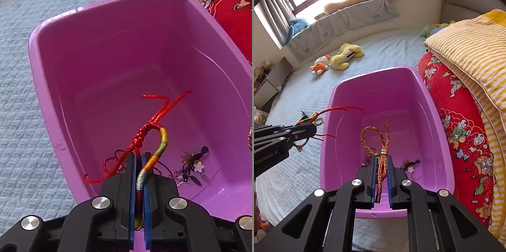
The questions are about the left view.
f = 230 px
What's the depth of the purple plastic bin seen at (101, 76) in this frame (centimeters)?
~42.3 centimeters.
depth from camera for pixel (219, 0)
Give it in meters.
~0.312 meters.
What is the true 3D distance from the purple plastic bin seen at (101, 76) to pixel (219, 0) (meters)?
~0.260 meters.
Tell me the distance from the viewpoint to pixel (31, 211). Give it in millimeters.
~365 millimeters.
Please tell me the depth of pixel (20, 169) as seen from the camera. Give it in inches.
~15.2 inches.
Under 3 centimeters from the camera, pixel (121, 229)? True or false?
False.
